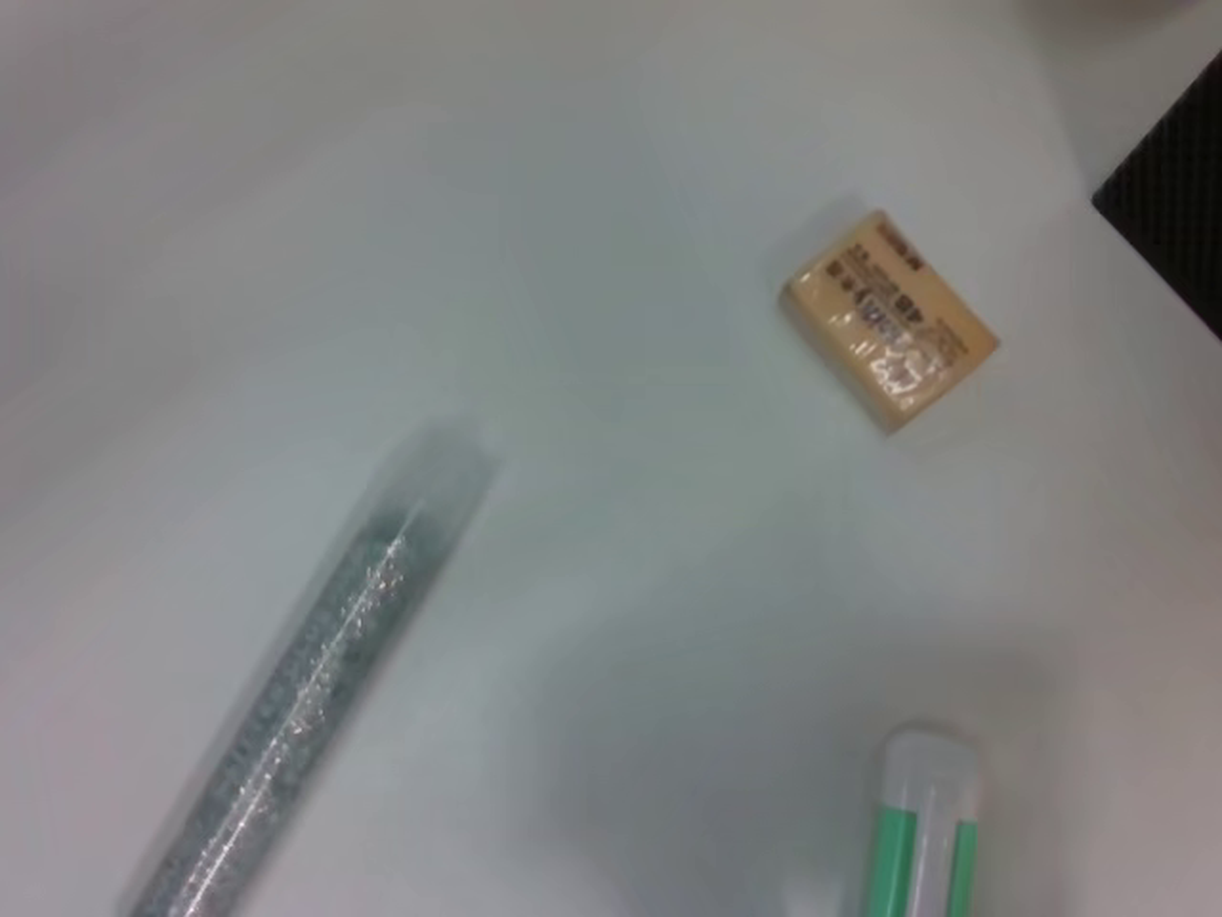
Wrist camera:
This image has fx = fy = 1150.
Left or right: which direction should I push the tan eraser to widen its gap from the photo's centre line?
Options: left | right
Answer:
right
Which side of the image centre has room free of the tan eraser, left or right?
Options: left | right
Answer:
left
